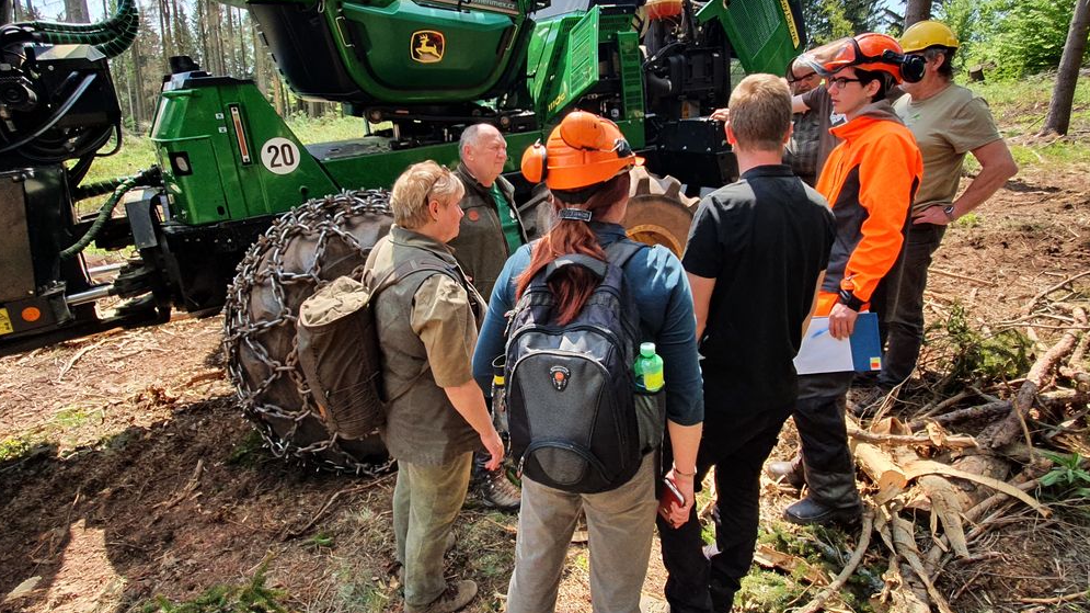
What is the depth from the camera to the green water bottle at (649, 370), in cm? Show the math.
Opposite edges: (647, 342), (650, 393)
Actual size across the line of sight ≈ 12.7 cm
Size in pixels = sqrt((650 - 647)^2 + (393 - 342)^2) = 51 px
Focal length ≈ 650 px
Depth = focal length * actual size / size in pixels = 650 * 12.7 / 51 = 161.9 cm
